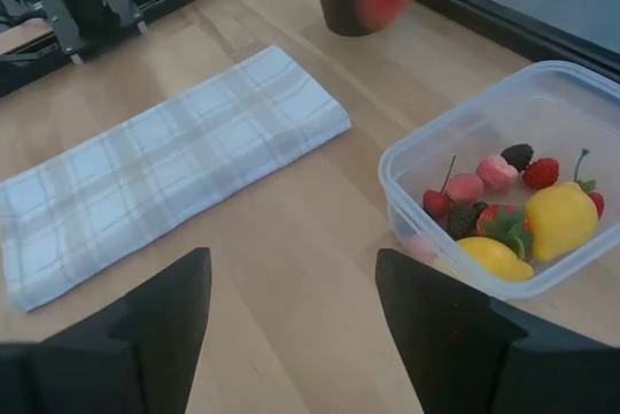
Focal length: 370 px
The left-right offset of the fruit located at (540, 176) with respect to the end effector is 21.1 cm to the right.
The remaining forward travel before the fingers are even with the cloth located at (84, 208) is 24.9 cm.
The distance from the camera to the produce located at (464, 189) comes out to 30.3 cm.
The approach-axis offset between the TCP and the fruit located at (540, 176) is 19.2 cm.
The left-right offset of the produce located at (464, 189) with respect to the end effector is 15.2 cm to the right.
For the fingers to line up with the cloth located at (84, 208), the hand should shift 19.4 cm to the left.
